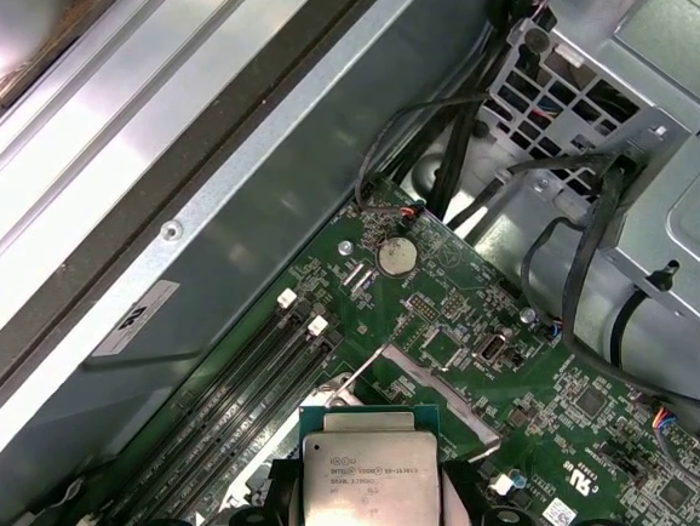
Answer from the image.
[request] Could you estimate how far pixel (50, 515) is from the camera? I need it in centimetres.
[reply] 22.1
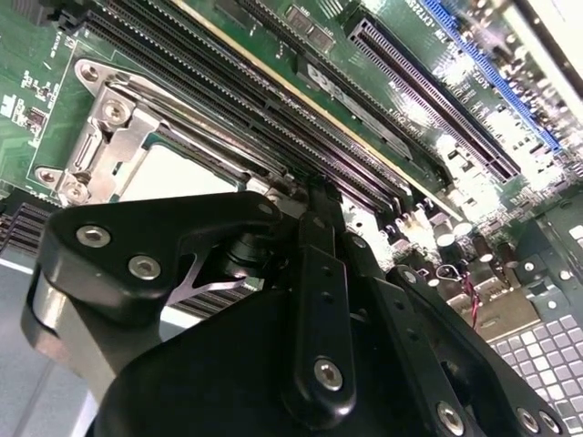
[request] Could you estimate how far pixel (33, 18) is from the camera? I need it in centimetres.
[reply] 9.4
